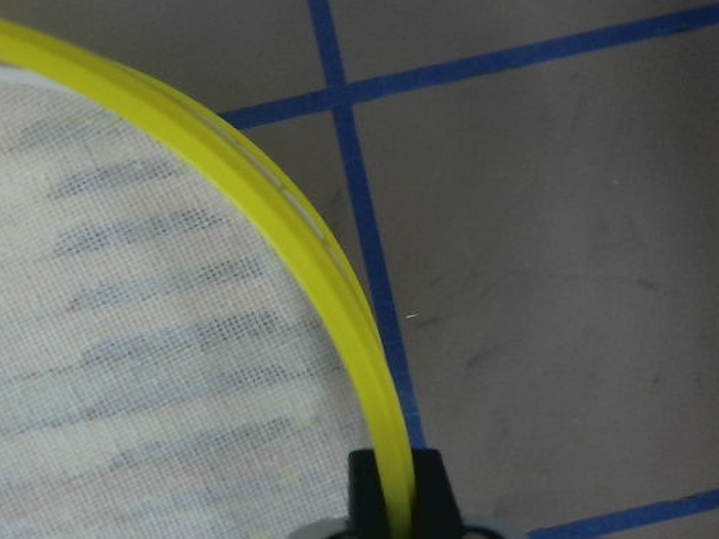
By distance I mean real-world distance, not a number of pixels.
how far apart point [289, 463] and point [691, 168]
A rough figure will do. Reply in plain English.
That's roughly 10 in.
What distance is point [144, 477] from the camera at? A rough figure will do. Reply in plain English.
That's 8 in.
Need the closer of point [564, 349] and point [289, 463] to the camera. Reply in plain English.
That would be point [289, 463].
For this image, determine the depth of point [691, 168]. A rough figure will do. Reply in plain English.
The camera is 13 in from point [691, 168].
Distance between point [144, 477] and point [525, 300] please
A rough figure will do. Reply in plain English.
Close to 8 in.
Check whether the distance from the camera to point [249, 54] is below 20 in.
yep
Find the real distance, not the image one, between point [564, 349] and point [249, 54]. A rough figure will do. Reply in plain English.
Estimated: 8 in.
